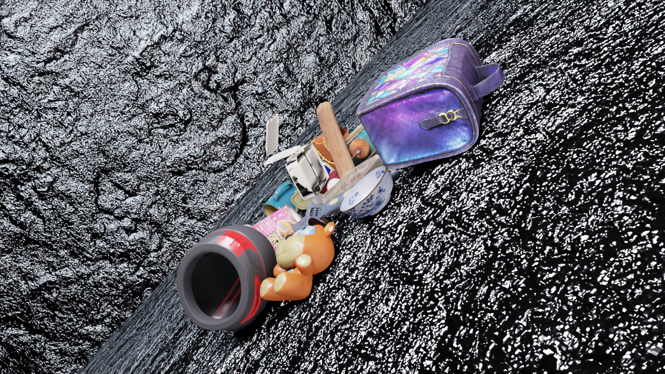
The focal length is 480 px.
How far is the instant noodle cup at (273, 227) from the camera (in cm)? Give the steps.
Endpoints: (264, 236), (293, 209)
Actual size ≈ 9.5 cm
Size in pixels = sqrt((293 - 264)^2 + (236 - 209)^2) = 40 px
Distance from the camera = focal length * actual size / size in pixels = 480 * 9.5 / 40 = 114.0 cm
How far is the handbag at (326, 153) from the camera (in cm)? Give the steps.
Endpoints: (316, 137), (336, 168)
Actual size ≈ 10.1 cm
Size in pixels = sqrt((336 - 316)^2 + (168 - 137)^2) = 37 px
Distance from the camera = focal length * actual size / size in pixels = 480 * 10.1 / 37 = 131.0 cm
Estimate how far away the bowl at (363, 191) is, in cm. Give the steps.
Endpoints: (342, 212), (388, 170)
Actual size ≈ 11.0 cm
Size in pixels = sqrt((388 - 342)^2 + (212 - 170)^2) = 62 px
Distance from the camera = focal length * actual size / size in pixels = 480 * 11.0 / 62 = 85.2 cm
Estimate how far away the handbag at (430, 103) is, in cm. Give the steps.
Endpoints: (370, 138), (500, 68)
Actual size ≈ 24.6 cm
Size in pixels = sqrt((500 - 370)^2 + (138 - 68)^2) = 148 px
Distance from the camera = focal length * actual size / size in pixels = 480 * 24.6 / 148 = 79.8 cm
